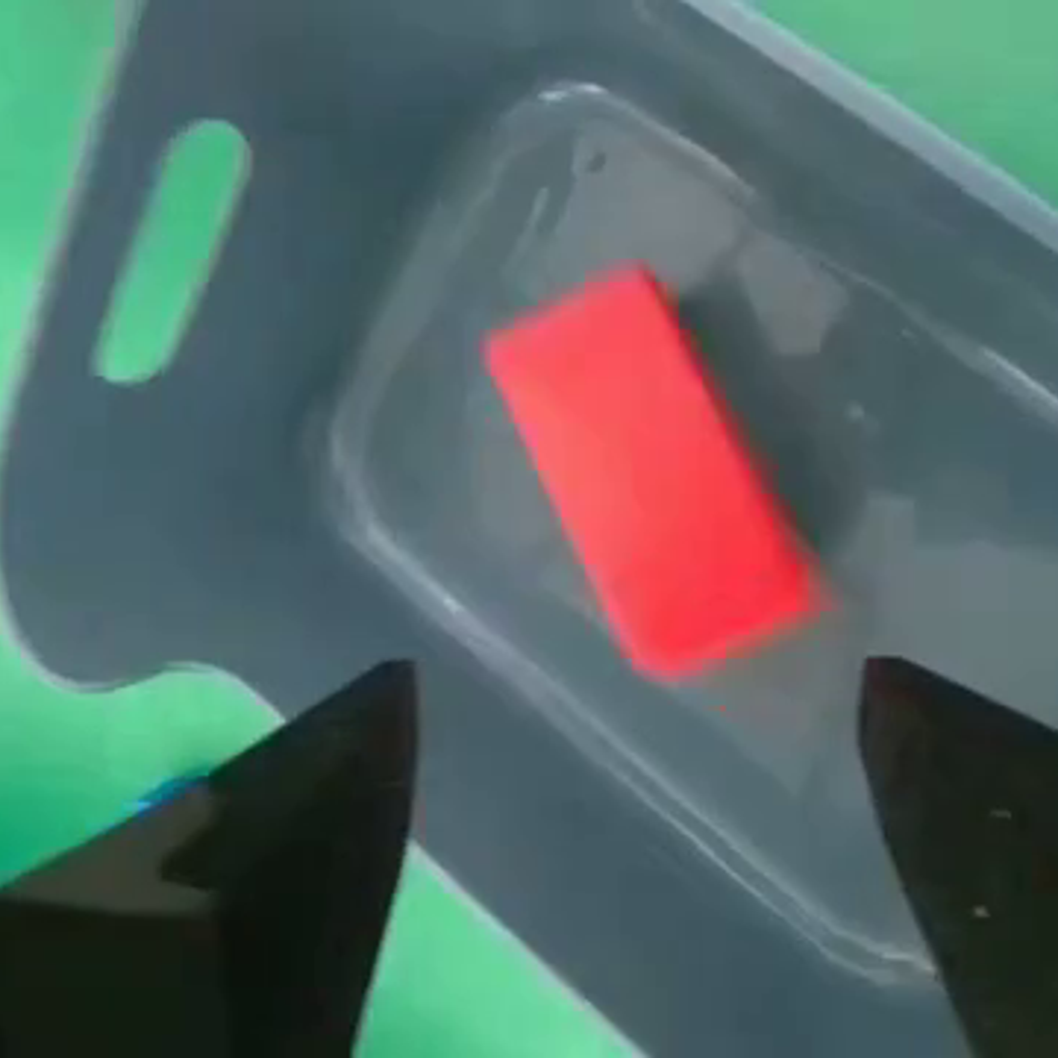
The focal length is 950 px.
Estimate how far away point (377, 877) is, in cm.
8.8
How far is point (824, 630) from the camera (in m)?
0.182
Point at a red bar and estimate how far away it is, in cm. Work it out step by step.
Position in the image: (650, 509)
Endpoints: (555, 305), (743, 651)
Size in pixels = sqrt((743 - 555)**2 + (651 - 305)**2) = 394 px
Real size ~ 6.3 cm
Distance from the camera = focal length * real size / size in pixels = 950 * 6.3 / 394 = 15.2 cm
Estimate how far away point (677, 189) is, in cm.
17.3
